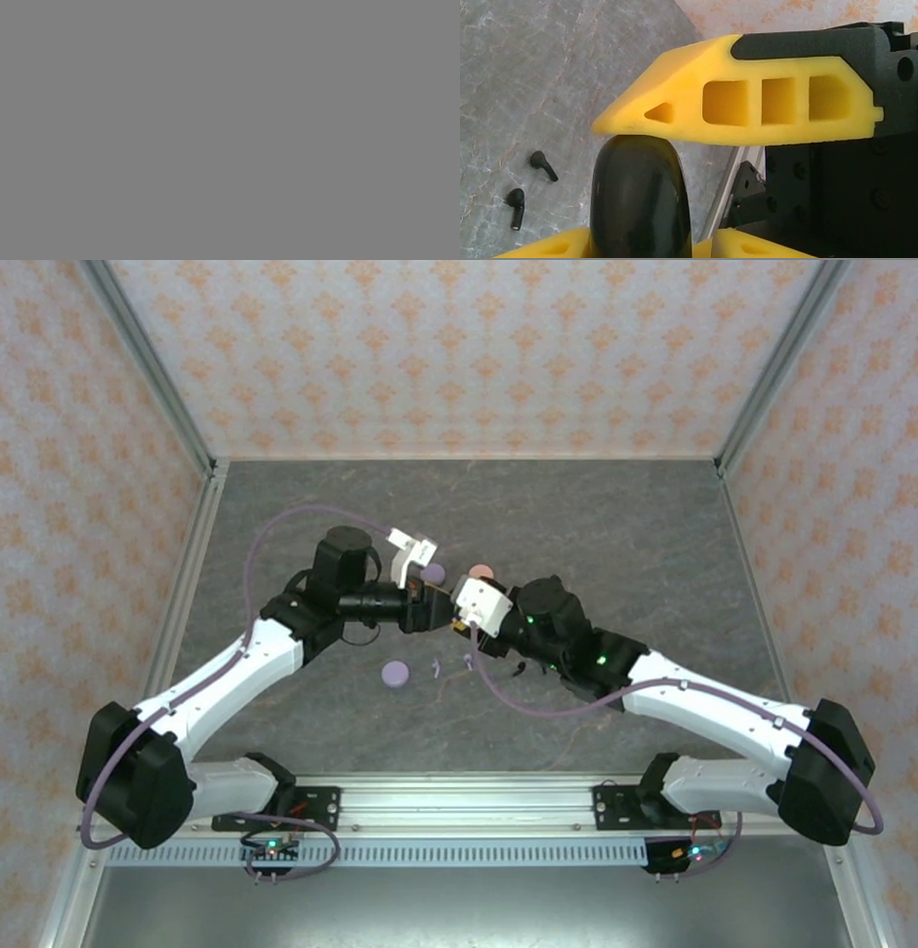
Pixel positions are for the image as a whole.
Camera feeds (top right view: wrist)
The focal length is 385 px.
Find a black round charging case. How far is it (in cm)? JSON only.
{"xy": [639, 241], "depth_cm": 6.9}
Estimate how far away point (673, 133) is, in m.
0.086
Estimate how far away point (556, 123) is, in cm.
38.0
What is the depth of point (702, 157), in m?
0.520
